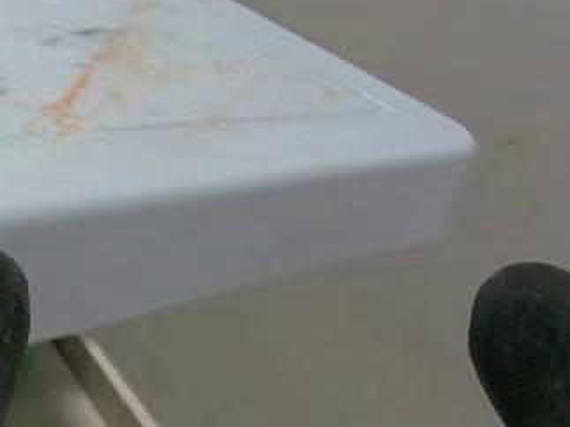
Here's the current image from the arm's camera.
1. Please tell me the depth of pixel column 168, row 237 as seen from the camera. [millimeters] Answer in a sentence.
Pixel column 168, row 237 sits 209mm from the camera.
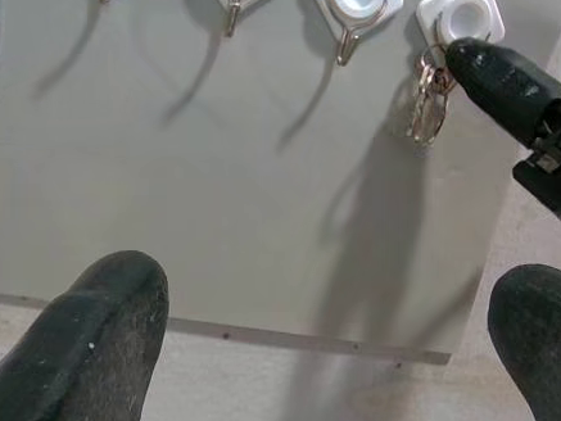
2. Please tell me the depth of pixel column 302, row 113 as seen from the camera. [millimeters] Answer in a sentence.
Pixel column 302, row 113 sits 291mm from the camera.
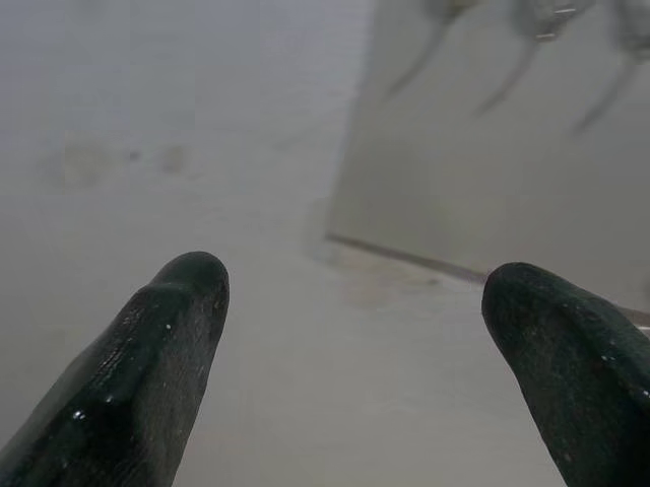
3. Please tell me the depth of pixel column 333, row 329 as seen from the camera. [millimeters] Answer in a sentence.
Pixel column 333, row 329 sits 353mm from the camera.
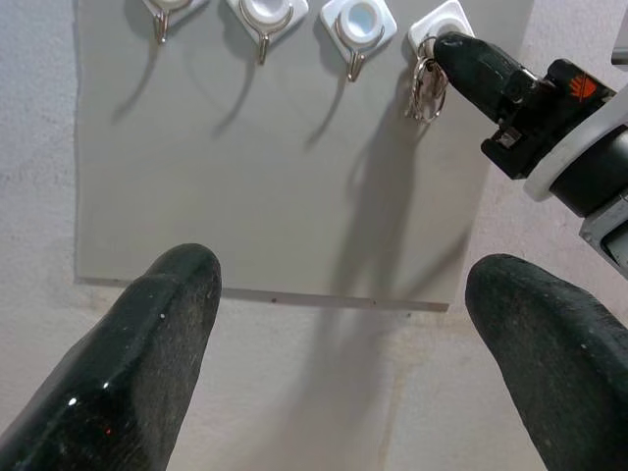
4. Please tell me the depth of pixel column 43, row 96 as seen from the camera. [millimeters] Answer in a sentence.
Pixel column 43, row 96 sits 248mm from the camera.
